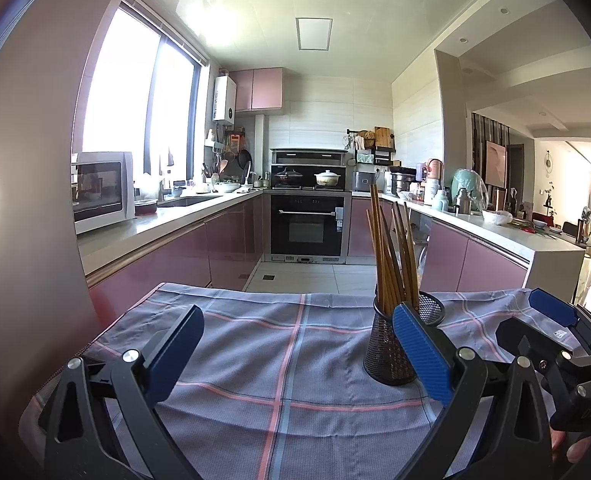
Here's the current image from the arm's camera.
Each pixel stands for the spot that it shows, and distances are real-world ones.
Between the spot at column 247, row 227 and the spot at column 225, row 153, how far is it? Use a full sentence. The spot at column 225, row 153 and the spot at column 247, row 227 sit about 3.9 ft from each other.
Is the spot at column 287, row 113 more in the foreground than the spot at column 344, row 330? no
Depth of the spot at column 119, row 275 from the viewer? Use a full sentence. The spot at column 119, row 275 has a depth from the camera of 1.6 ft.
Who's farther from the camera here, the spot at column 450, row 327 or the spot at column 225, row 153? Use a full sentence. Measured from the camera, the farther of the spot at column 450, row 327 and the spot at column 225, row 153 is the spot at column 225, row 153.
